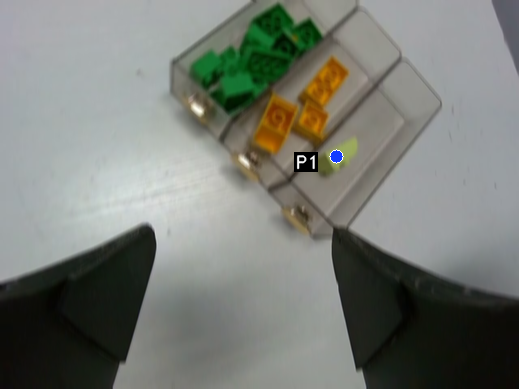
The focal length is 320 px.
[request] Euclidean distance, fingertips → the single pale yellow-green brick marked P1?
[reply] Approximately 24.8 cm
